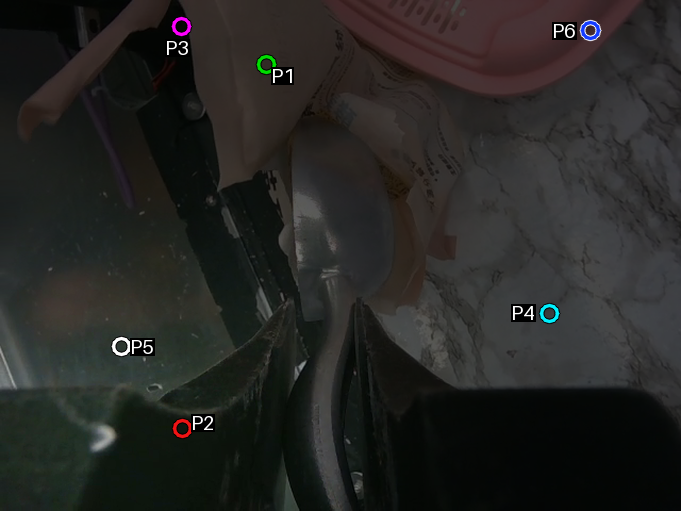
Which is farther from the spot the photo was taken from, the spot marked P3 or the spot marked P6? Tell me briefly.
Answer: The spot marked P3 is the more distant one.
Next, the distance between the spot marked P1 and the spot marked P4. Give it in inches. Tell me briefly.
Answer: I'd say 12.2 in.
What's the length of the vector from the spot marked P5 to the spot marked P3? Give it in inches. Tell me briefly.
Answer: They're about 14.9 in apart.
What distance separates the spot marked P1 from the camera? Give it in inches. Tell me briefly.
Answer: It's roughly 6.0 in from the lens.
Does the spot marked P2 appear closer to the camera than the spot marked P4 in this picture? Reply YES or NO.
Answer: YES
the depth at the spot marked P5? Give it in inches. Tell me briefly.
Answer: 20.5 in or so.
